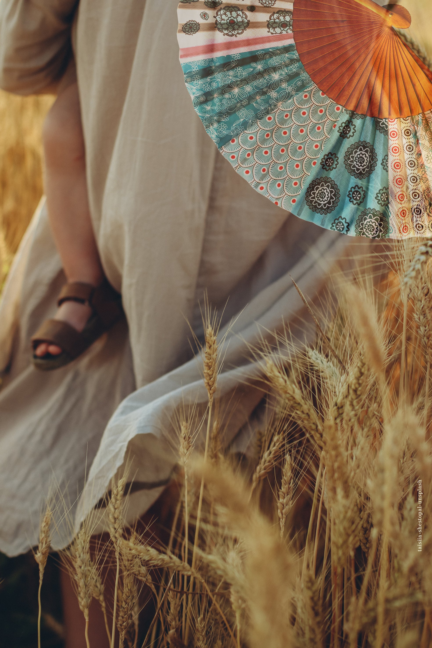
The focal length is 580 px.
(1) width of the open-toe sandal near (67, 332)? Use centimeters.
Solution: About 6.4 centimeters.
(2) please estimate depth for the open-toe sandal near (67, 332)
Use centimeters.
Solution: About 65.8 centimeters.
